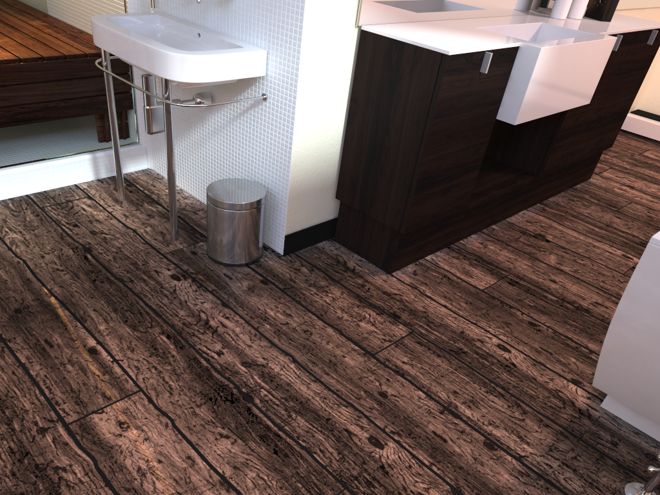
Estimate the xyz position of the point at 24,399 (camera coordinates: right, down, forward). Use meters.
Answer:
(-0.82, 0.35, 1.54)

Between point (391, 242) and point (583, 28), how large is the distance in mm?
1270

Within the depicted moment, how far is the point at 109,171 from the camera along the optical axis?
8.82ft

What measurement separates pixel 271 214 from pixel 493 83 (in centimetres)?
94

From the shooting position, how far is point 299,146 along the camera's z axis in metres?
2.02

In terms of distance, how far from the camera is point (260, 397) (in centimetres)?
164

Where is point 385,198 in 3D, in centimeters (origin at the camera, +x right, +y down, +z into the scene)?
(21, -26, 210)

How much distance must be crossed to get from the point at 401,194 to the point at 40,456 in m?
1.36

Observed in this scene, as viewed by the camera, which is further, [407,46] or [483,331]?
[483,331]

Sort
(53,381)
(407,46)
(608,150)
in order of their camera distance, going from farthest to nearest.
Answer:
(608,150) > (407,46) > (53,381)

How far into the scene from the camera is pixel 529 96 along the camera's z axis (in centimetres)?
204

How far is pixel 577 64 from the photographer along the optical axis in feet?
7.14

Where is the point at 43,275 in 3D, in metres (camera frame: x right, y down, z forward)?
(-1.00, 0.02, 2.00)

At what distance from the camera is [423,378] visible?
5.83 feet

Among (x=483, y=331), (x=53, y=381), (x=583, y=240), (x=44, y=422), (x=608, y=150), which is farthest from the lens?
(x=608, y=150)

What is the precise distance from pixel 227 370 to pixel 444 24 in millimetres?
1476

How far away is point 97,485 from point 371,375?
81cm

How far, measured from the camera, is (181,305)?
6.38ft

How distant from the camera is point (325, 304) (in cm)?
204

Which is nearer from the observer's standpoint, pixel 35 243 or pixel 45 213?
pixel 35 243

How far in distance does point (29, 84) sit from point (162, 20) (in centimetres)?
60

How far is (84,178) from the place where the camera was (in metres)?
2.62

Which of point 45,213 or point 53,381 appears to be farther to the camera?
point 45,213
